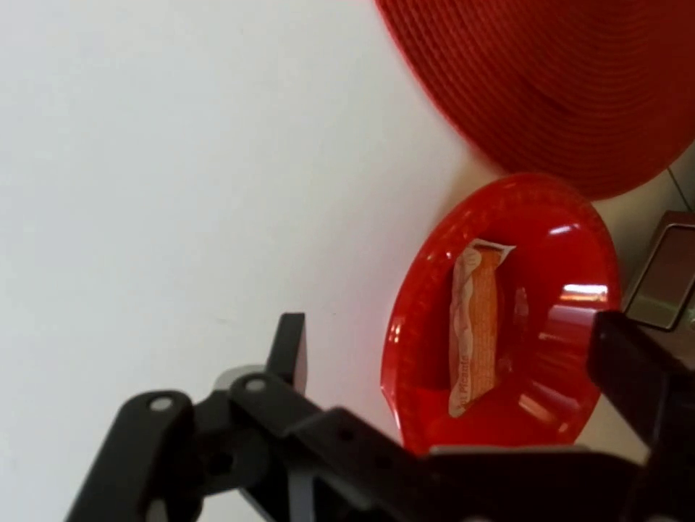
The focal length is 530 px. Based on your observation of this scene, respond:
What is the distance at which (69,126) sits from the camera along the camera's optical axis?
0.544 feet

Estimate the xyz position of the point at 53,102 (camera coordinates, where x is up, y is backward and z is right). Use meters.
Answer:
(0.048, -0.163, -0.089)

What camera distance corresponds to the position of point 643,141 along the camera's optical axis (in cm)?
32.5

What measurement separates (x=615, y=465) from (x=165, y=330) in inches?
5.93

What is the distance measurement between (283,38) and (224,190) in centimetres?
6.0

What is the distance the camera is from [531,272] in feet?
0.877

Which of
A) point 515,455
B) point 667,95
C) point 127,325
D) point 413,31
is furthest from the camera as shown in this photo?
point 667,95

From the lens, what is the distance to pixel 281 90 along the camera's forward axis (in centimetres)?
19.9

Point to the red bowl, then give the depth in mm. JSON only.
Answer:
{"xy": [543, 269], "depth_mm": 264}

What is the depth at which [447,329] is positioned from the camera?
26.3 centimetres

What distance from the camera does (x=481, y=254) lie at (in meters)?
0.252

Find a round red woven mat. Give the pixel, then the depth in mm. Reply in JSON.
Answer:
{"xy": [579, 87], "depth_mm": 284}

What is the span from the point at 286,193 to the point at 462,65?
10.2 centimetres

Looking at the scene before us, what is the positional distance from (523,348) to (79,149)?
224mm

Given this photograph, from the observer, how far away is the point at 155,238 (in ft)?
0.606

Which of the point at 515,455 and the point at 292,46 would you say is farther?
the point at 292,46

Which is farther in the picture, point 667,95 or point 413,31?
point 667,95

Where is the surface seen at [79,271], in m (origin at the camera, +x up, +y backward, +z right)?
(-0.003, -0.174, -0.087)

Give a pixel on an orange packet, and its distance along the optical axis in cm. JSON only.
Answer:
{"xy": [476, 325], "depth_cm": 26.0}

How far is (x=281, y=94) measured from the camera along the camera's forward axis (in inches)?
7.86
